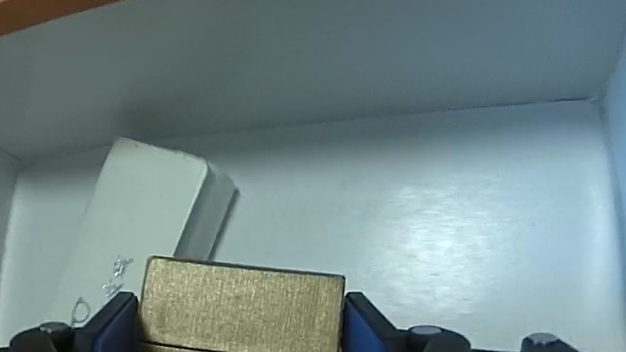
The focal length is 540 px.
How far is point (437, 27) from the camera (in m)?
0.15
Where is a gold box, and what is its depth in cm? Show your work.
Location: (228, 339)
Edge pixels: (138, 330), (337, 350)
Span in the image = √((337 − 138)² + (350 − 330)²) = 200 px
Physical span ≈ 4.9 cm
Distance from the camera = focal length × physical span ÷ span in the image = 540 × 4.9 ÷ 200 = 13.2 cm
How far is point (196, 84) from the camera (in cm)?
19.5
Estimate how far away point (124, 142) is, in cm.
22.7
